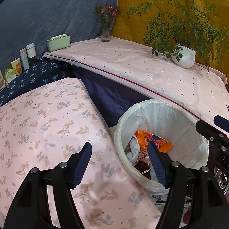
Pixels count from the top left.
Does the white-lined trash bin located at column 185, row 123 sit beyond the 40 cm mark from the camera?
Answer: no
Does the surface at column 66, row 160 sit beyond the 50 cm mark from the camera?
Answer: no
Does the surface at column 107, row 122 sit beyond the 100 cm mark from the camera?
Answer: no
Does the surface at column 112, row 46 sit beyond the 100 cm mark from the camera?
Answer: no
